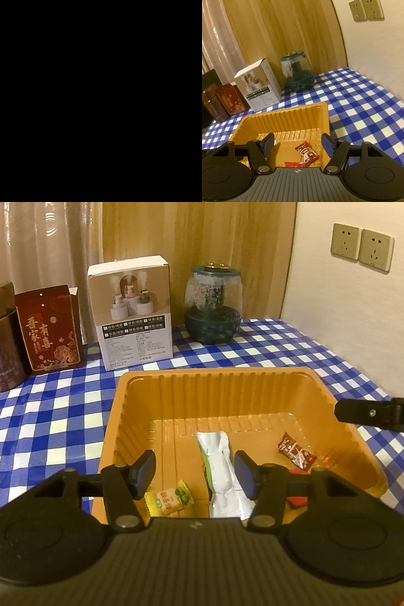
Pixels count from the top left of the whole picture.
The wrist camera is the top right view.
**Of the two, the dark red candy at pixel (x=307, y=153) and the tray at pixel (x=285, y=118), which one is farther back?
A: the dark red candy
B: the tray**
B

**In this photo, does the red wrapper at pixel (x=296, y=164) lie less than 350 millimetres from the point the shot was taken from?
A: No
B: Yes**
B

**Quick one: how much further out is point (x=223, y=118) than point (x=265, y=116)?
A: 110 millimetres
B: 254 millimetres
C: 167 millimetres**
C

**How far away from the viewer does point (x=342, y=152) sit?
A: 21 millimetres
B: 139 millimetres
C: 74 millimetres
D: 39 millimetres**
C

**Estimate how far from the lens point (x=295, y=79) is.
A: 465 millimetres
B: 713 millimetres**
A

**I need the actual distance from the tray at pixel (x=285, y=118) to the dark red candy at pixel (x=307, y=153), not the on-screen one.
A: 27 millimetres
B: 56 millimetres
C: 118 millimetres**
C

